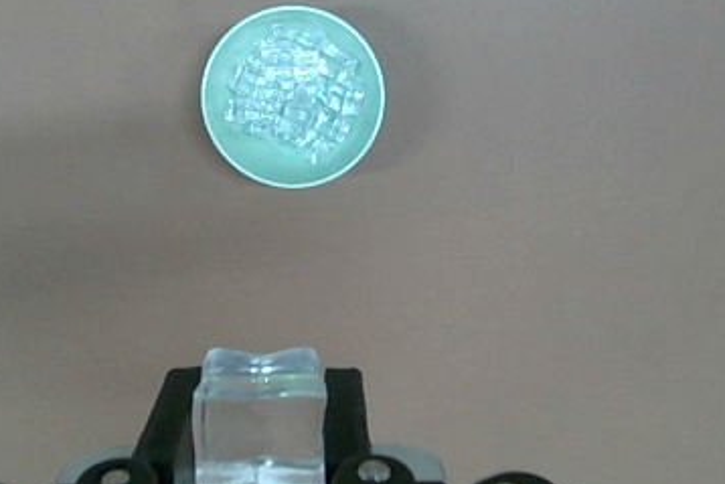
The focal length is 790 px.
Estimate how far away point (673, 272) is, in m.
0.639
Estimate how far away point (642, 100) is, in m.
0.616
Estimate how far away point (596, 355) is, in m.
0.652
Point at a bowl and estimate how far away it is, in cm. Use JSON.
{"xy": [262, 158], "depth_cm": 59.9}
